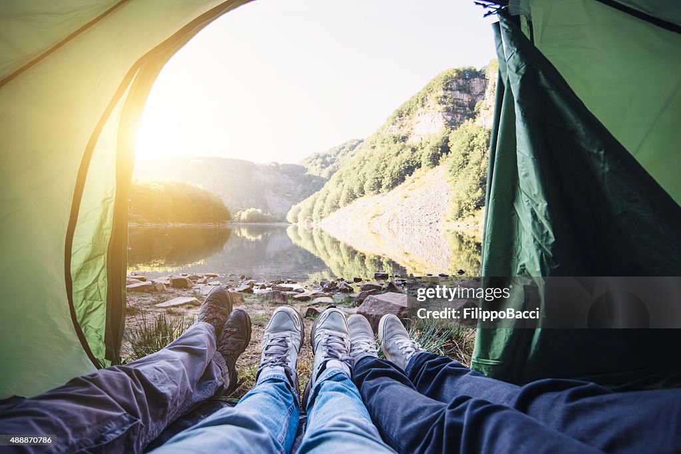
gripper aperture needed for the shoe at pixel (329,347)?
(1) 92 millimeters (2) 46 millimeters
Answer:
(1)
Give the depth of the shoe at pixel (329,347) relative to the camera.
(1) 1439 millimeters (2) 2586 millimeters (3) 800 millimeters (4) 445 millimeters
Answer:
(3)
